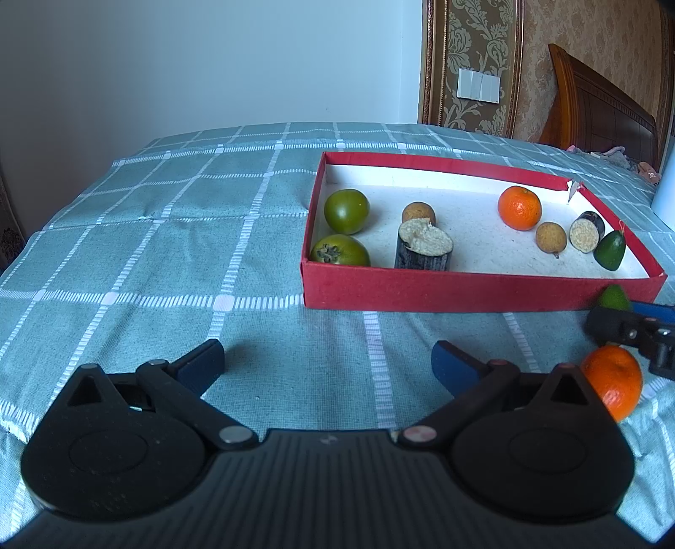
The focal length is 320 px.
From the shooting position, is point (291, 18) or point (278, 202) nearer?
point (278, 202)

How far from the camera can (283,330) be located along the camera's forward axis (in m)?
0.17

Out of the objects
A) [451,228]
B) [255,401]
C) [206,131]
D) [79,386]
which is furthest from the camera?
[206,131]

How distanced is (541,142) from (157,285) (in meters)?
1.32

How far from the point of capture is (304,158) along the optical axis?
0.39 meters

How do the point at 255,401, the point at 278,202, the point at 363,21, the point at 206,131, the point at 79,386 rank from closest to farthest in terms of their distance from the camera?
1. the point at 79,386
2. the point at 255,401
3. the point at 278,202
4. the point at 206,131
5. the point at 363,21

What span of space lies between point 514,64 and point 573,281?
0.96 m

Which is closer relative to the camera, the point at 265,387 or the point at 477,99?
the point at 265,387

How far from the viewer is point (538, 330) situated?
16.1 cm

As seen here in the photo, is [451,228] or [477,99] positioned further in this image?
[477,99]

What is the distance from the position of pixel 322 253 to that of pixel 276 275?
2.02 inches

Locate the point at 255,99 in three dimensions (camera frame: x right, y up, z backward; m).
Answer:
(-0.180, 0.416, -0.693)

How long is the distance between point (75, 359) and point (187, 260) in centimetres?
11.1

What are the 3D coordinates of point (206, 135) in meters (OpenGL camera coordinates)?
(-0.226, 0.246, -0.521)

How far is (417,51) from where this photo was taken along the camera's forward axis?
25.82 inches

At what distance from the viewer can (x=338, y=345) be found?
0.523 feet

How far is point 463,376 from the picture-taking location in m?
0.10

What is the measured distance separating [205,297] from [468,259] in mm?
183

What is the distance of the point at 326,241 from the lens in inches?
6.71

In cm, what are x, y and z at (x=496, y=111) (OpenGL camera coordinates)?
(52.7, 48.6, -79.7)

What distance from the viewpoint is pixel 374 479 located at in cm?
4.7

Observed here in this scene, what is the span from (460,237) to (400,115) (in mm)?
704

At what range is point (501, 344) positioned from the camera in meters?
0.16
